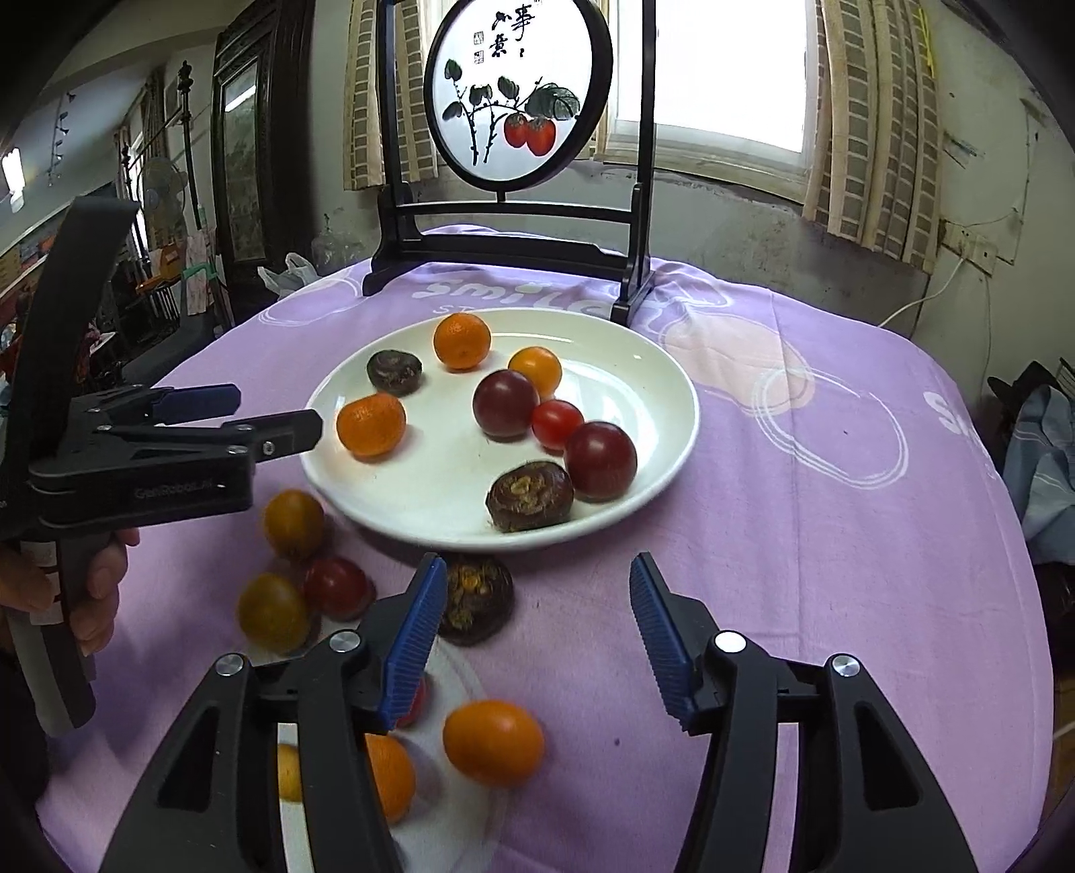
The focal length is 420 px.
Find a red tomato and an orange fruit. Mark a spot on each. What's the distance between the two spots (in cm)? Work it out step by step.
Red tomato: pixel (554, 420), depth ~ 23.3 cm
Orange fruit: pixel (461, 338), depth ~ 30.0 cm
Gap across the image ~ 9.6 cm
Depth gap = 30.0 - 23.3 = 6.7 cm
Distance = sqrt(gap across the image**2 + depth gap**2) = sqrt(9.6**2 + 6.7**2) = 11.7 cm
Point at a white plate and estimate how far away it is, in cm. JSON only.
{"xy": [423, 495], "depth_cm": 22.3}
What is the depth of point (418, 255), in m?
0.512
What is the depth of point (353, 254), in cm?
130.3
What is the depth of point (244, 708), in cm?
5.0
